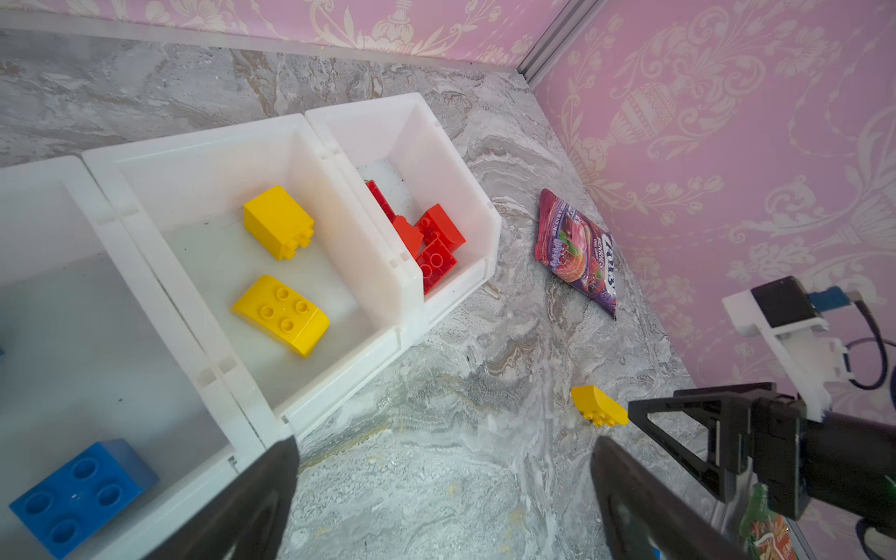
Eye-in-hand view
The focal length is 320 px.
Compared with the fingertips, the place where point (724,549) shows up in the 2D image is lower.
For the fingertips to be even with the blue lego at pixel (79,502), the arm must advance 1 inch.
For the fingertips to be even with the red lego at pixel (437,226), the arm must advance 10 inches.
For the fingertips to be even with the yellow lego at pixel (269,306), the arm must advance 5 inches.
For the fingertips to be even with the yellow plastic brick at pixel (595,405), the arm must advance 7 inches.
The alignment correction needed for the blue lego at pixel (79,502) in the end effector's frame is 7 inches to the left and 3 inches down.
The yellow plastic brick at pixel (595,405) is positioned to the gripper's right.
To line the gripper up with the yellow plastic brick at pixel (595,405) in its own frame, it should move 7 inches to the right and 8 inches down.
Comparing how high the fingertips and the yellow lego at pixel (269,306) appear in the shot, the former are lower.
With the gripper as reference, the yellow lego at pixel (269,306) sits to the left.
